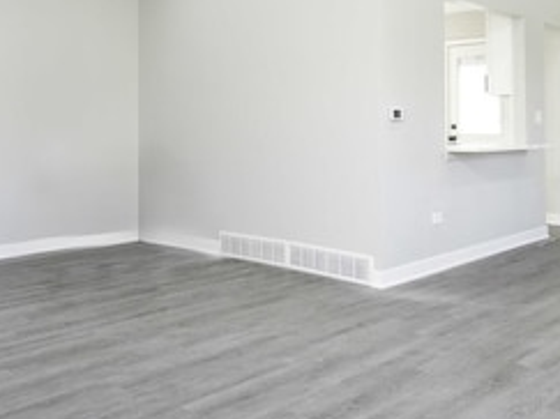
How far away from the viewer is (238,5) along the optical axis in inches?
230

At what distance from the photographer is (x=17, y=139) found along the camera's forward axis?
627 cm

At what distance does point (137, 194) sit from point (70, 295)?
2.26 meters

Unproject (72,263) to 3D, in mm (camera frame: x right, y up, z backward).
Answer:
(-1694, -414, -6043)

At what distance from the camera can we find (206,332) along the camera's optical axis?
4.12 meters

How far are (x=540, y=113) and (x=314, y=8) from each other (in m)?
2.84

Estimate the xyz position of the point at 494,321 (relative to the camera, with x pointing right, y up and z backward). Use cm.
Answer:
(126, -63, -427)

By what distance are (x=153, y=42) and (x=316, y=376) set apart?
14.1ft

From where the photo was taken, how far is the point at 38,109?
6372mm

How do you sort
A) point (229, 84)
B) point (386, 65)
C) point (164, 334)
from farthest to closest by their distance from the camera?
point (229, 84), point (386, 65), point (164, 334)

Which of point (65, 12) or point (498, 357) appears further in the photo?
point (65, 12)

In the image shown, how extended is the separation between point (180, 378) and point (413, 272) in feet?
7.89

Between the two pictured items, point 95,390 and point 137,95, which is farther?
point 137,95

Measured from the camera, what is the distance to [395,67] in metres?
5.00

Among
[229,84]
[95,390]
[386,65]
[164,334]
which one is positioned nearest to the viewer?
[95,390]

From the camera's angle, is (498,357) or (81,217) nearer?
(498,357)

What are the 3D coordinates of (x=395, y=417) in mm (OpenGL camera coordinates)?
(462, -812, -2972)

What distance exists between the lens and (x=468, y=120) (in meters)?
8.62

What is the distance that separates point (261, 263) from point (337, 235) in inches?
31.9

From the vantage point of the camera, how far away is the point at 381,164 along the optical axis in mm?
4989

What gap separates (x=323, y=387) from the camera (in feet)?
10.8

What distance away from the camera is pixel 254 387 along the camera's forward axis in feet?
10.9

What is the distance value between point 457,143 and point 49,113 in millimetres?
4218
